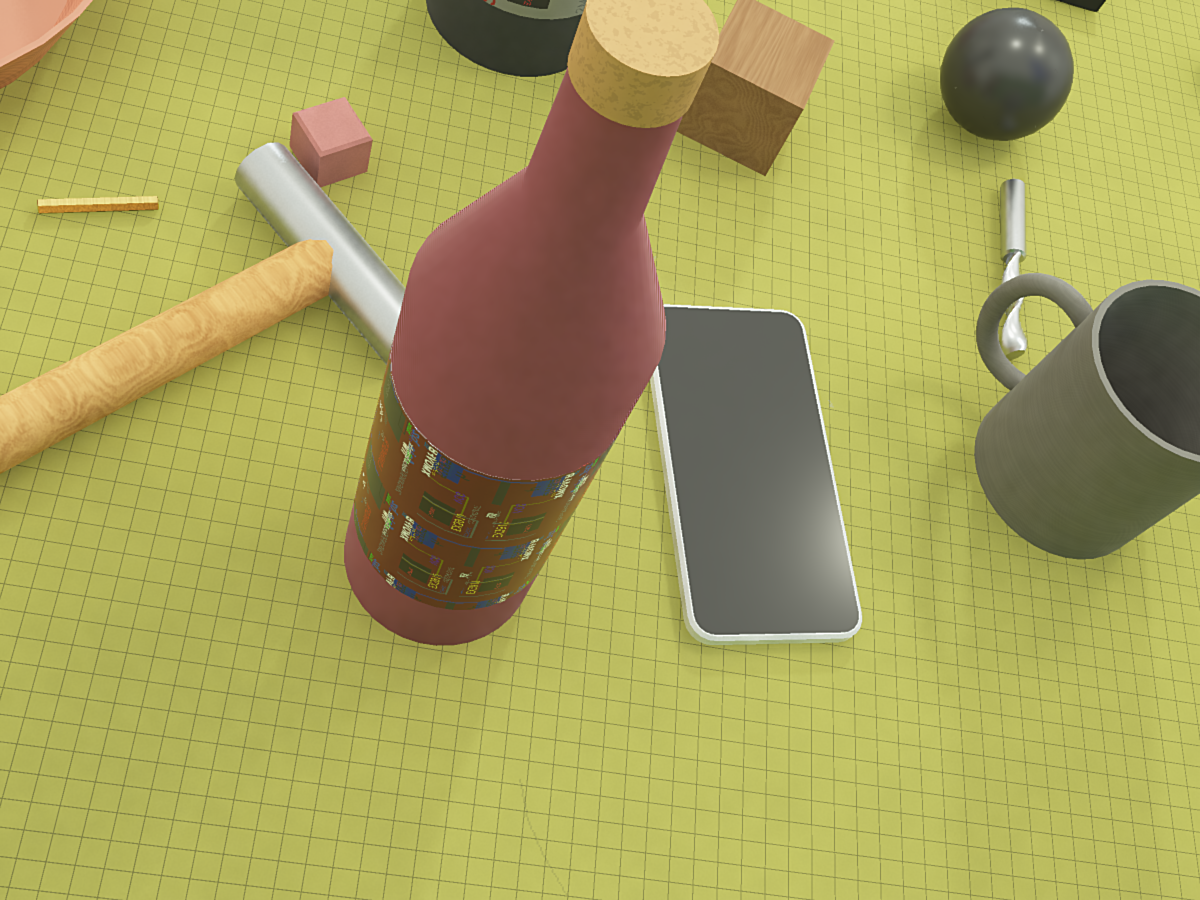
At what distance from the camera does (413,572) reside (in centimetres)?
49.0

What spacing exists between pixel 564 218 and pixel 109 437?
281mm

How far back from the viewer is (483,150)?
0.661m

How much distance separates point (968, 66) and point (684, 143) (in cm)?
14.9

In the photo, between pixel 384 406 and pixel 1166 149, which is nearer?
pixel 384 406

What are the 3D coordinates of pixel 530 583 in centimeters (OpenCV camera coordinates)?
(-2.6, 5.0, 52.7)

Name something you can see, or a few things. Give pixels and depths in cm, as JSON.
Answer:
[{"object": "phone", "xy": [750, 481], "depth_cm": 60.5}]

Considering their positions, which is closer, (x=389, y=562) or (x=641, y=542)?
(x=389, y=562)

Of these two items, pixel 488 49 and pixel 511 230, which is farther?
pixel 488 49

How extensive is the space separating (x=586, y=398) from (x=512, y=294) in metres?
0.039

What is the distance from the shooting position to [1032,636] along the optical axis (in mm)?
616

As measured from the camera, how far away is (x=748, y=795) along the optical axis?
550mm

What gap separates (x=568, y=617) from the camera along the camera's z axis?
1.852ft

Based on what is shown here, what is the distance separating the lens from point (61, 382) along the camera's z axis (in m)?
0.527

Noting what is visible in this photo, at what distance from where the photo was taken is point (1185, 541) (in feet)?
2.170

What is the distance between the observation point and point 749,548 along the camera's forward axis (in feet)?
1.937

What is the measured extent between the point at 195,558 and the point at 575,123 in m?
0.288

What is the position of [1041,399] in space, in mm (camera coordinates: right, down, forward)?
(189, -22, 601)
